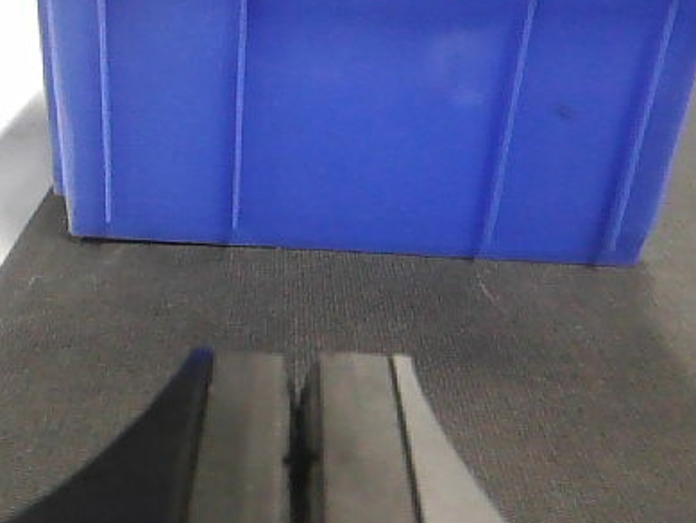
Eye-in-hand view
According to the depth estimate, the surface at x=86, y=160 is 44.4 centimetres from the camera.
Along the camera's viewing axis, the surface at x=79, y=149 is 44.1 centimetres out.
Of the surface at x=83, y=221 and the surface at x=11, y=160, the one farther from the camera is the surface at x=11, y=160.
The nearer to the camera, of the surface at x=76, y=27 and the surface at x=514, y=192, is the surface at x=76, y=27.
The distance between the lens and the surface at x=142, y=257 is 45.6 centimetres.
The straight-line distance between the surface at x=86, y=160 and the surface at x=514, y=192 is 22.3 centimetres.
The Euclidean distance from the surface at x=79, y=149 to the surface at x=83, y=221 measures 4.2 centimetres.
